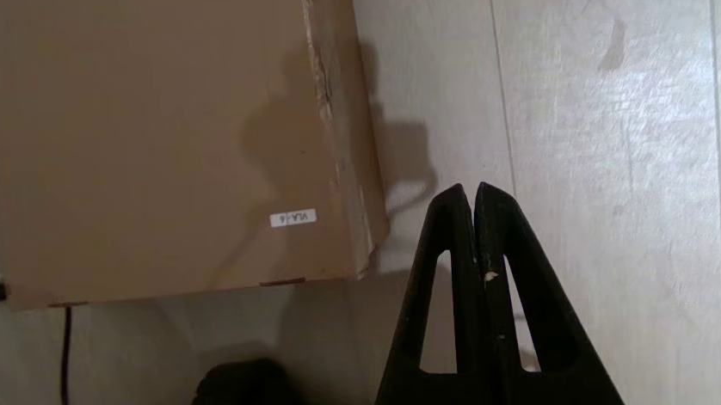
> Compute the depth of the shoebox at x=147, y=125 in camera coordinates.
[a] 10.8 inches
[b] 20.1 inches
[b] 20.1 inches
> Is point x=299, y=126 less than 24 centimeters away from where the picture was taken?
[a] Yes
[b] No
[b] No
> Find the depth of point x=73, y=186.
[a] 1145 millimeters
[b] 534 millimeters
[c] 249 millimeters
[b] 534 millimeters
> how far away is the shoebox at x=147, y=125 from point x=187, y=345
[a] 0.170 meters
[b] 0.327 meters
[b] 0.327 meters
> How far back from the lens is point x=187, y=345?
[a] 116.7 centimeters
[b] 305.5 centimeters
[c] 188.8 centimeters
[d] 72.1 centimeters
[d] 72.1 centimeters
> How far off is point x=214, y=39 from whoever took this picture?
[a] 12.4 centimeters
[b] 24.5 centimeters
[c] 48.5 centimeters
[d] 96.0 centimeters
[c] 48.5 centimeters
